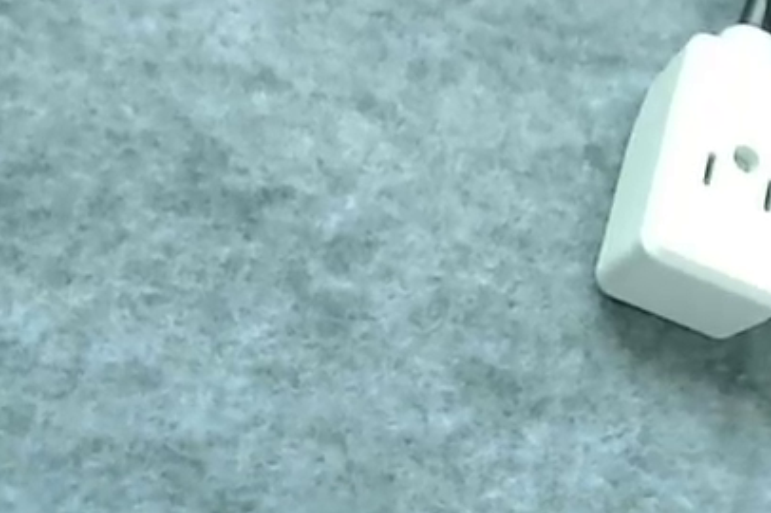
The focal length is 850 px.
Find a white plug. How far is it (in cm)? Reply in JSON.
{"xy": [703, 244], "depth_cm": 14.2}
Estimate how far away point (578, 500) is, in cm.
15.1
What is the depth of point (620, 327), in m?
0.158
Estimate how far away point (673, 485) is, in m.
0.155
